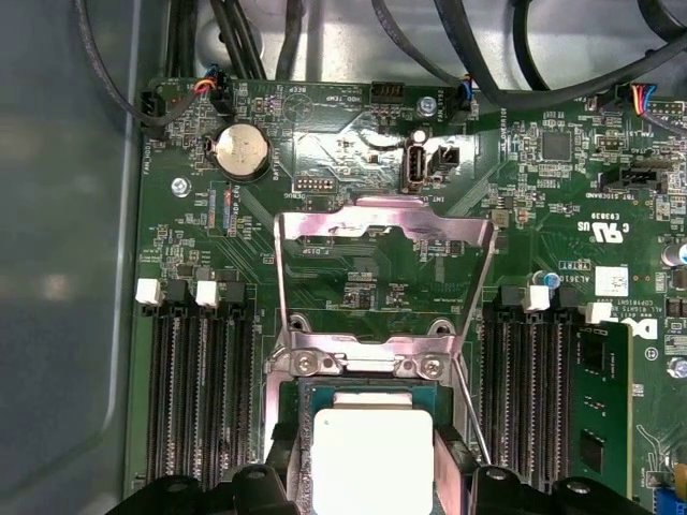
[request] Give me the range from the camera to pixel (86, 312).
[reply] Roughly 0.138m
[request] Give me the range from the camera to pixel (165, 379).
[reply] Roughly 0.157m
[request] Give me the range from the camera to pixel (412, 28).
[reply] Roughly 0.183m
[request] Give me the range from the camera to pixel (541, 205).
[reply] Roughly 0.166m
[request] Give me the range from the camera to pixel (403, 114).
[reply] Roughly 0.167m
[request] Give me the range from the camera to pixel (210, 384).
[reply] Roughly 0.158m
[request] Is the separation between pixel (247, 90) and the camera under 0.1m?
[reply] No
